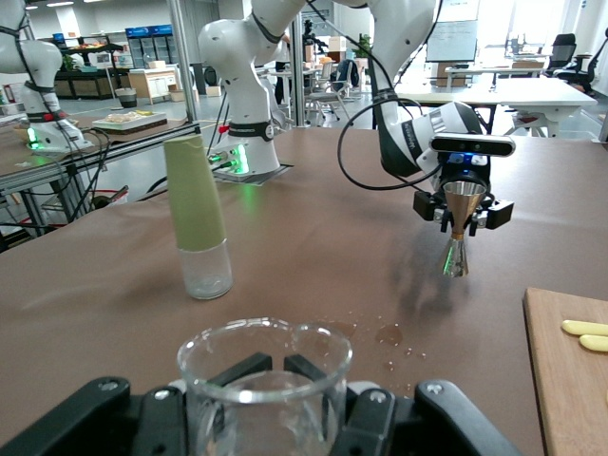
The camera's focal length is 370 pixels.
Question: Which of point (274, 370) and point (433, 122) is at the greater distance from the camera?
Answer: Between point (274, 370) and point (433, 122), the one lying at greater depth is point (433, 122).

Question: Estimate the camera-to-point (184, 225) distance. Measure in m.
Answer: Looking through the camera, point (184, 225) is about 0.499 metres away.

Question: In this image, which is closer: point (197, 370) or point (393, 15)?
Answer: Measured from the camera, the closer of point (197, 370) and point (393, 15) is point (197, 370).

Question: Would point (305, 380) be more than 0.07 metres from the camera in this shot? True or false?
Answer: True.

